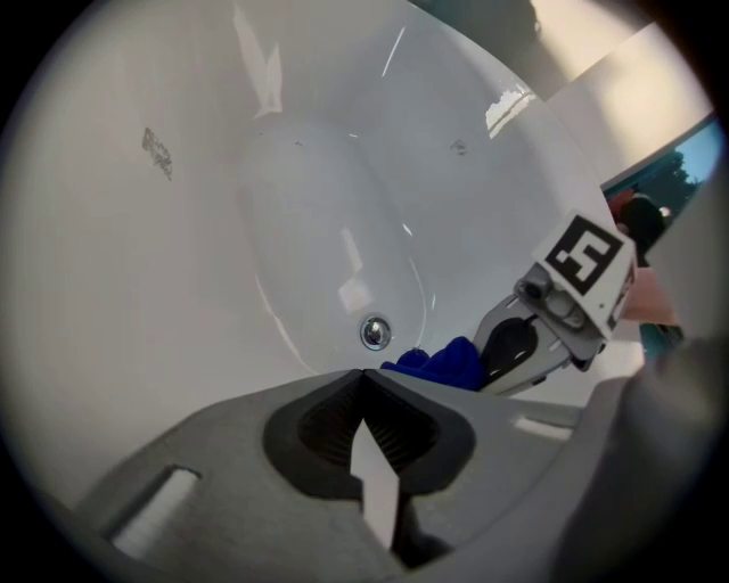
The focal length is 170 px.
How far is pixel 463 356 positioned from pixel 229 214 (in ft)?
1.545

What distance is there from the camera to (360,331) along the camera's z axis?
34.1cm

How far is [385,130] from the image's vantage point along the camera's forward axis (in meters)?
0.395

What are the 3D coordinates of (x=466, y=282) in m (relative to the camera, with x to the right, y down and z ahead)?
(0.233, -0.008, 0.354)

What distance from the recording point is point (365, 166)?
1.426ft

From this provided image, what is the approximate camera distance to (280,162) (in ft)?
1.176

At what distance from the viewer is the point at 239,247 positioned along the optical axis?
0.292 m

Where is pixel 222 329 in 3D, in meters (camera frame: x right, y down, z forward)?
(-0.259, 0.079, 0.257)

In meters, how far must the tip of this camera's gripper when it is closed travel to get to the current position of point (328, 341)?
0.226

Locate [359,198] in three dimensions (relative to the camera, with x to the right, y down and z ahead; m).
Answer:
(-0.011, -0.224, 0.407)

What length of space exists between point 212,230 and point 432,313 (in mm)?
514

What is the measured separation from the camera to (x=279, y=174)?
35.1 cm

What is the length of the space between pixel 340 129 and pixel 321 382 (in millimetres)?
665

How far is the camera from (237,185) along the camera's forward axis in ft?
1.014

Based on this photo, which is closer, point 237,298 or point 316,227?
point 237,298

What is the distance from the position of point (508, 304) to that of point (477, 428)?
170 mm

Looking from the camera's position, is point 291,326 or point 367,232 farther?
point 367,232

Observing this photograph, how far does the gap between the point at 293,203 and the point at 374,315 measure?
0.309m

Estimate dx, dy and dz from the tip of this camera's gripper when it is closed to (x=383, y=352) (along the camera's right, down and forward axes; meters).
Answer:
(0.033, 0.085, 0.236)

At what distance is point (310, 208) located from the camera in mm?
360

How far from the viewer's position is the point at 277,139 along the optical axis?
36.6cm

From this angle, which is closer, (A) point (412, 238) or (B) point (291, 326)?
(B) point (291, 326)

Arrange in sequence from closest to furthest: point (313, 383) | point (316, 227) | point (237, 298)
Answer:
1. point (313, 383)
2. point (237, 298)
3. point (316, 227)

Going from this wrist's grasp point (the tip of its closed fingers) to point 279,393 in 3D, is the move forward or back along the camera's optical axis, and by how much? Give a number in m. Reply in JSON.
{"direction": "back", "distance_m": 0.046}

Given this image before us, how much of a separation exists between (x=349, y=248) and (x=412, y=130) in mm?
372

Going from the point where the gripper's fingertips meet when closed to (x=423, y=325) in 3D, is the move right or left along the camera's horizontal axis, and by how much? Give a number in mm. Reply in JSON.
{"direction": "right", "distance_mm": 131}

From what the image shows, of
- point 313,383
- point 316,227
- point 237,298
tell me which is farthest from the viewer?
point 316,227
